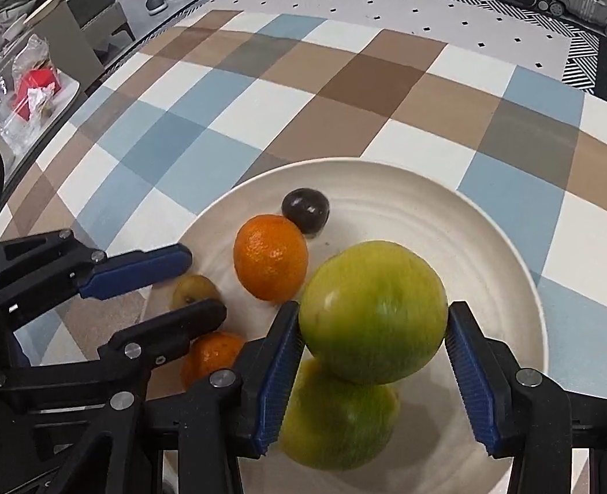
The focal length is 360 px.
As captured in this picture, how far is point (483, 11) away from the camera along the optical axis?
1154 mm

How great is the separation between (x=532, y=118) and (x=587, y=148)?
5.5 centimetres

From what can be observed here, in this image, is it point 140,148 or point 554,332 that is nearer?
point 554,332

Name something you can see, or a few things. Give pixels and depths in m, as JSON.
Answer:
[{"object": "white plate", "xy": [479, 229], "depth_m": 0.183}, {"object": "small brownish pear", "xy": [193, 290], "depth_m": 0.198}, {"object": "dark plum", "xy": [306, 210], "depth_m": 0.207}, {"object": "green fruit", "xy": [373, 311], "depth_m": 0.102}, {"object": "yellow-green fruit", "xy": [338, 423], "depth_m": 0.124}, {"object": "checked tablecloth", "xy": [358, 84], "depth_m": 0.299}]

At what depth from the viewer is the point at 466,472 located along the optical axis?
0.464ft

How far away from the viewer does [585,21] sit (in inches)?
39.79

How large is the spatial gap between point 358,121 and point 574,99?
8.33 inches

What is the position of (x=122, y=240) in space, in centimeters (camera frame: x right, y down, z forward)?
(-16.1, -0.3, 28.3)

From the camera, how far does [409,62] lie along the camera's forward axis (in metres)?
0.300

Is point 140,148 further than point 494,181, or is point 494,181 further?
point 140,148

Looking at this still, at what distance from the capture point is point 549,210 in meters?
0.203

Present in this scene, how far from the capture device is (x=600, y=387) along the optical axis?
5.70 inches

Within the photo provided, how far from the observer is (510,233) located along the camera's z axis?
0.673 feet

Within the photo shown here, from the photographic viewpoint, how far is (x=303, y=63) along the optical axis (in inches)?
13.04

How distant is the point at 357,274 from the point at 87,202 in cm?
32.9

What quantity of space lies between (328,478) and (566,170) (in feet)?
0.884

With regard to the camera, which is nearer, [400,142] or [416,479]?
[416,479]

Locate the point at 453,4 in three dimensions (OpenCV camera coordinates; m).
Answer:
(0.623, -1.095, 1.216)
